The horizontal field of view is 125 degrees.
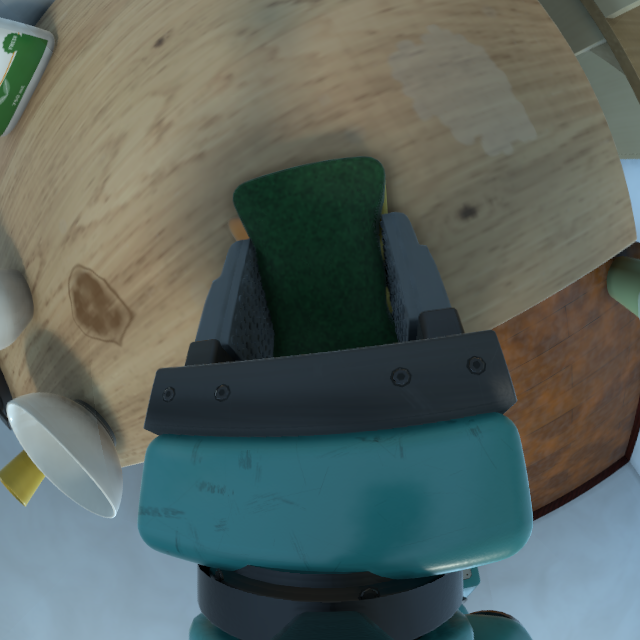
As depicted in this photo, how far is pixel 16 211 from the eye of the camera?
0.489 ft

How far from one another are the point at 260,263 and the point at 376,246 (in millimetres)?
48

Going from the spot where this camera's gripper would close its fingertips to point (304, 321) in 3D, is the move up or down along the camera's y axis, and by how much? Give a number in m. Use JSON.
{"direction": "down", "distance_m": 0.028}

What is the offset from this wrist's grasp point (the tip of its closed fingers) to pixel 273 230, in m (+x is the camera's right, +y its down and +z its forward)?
(-0.020, -0.008, -0.015)

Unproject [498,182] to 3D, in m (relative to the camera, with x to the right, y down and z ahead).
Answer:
(0.092, -0.071, 0.121)

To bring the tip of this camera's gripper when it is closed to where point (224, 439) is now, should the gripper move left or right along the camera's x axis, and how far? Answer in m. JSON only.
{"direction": "left", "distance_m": 0.024}

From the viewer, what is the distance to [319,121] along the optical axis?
120mm

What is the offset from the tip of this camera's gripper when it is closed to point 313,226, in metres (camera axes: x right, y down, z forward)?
(-0.004, -0.009, -0.018)

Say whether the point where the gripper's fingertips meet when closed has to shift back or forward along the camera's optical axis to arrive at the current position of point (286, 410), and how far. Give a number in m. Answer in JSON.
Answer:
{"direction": "back", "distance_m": 0.065}

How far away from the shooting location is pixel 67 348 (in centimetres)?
19.6

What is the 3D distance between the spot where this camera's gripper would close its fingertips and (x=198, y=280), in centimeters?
7.8

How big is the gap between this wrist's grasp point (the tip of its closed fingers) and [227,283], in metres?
0.046

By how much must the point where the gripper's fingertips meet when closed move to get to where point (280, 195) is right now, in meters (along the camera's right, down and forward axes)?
(-0.017, -0.021, -0.021)

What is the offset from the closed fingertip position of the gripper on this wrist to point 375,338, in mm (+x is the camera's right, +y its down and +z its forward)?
(23, 36, -2)

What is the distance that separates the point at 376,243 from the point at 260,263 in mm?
48

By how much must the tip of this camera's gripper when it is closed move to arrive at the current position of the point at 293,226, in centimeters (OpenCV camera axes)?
(-1.2, -0.9, -1.7)

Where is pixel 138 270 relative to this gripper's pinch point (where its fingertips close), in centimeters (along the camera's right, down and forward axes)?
(-11.6, -0.4, 3.1)

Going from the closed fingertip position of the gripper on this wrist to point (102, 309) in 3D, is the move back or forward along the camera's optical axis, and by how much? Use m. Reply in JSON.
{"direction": "forward", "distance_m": 0.045}

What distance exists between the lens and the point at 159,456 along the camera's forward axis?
61mm

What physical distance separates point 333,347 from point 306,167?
3.02 inches
